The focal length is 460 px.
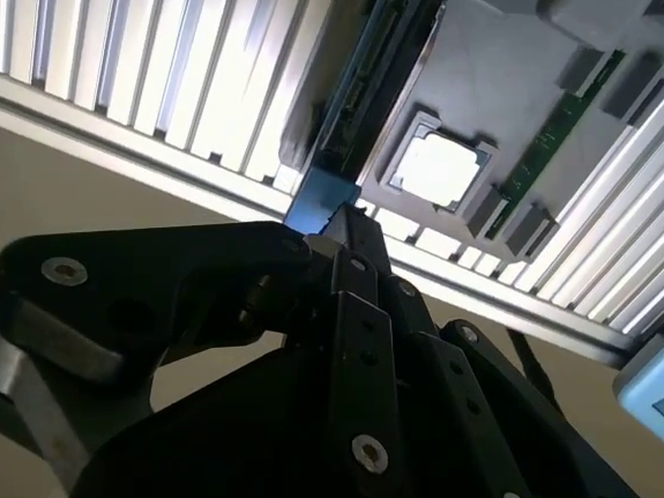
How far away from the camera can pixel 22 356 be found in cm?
6.8

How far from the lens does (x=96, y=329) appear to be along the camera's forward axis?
0.220ft

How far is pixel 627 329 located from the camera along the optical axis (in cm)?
39.7

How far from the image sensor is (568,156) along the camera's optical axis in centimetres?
30.9

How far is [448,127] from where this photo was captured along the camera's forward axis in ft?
0.99

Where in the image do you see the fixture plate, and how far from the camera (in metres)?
(487,75), 0.284 metres

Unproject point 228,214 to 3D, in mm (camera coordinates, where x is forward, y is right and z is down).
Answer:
(347, -79, -26)

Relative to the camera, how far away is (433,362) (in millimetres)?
93

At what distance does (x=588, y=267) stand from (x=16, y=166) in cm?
44.6

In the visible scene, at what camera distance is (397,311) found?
115mm

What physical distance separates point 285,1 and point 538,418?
26.5 cm

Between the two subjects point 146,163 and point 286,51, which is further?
point 146,163

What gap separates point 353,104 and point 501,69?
17.5cm

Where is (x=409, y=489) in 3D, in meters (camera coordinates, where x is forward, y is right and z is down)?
(0.072, 0.012, 0.038)

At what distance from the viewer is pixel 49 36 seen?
11.34 inches

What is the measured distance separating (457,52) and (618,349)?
12.31 inches

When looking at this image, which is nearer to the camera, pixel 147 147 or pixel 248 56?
pixel 248 56

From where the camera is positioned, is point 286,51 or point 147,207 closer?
point 286,51
